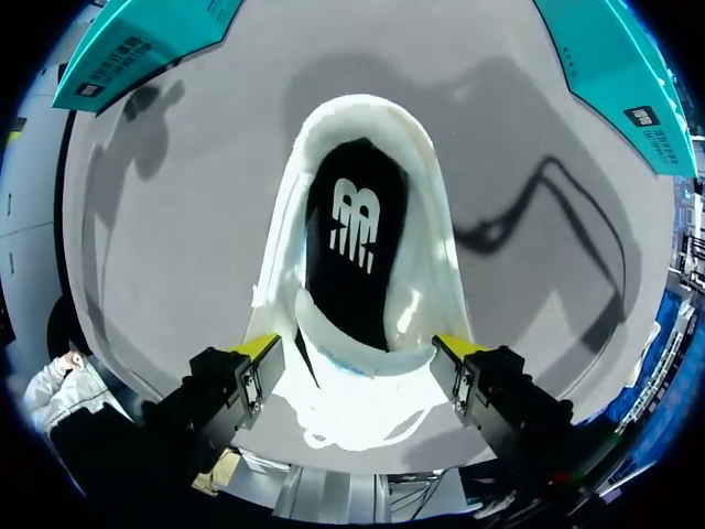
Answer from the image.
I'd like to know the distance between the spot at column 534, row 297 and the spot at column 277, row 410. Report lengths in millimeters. About 327 mm.
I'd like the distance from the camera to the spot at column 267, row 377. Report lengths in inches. About 3.4 in.
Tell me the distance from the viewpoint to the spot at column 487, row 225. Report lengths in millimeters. About 178 mm.
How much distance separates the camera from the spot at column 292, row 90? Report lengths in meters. About 0.162 m.
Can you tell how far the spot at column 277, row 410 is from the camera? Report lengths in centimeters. About 23.5 cm.
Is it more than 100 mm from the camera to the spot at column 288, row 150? Yes.
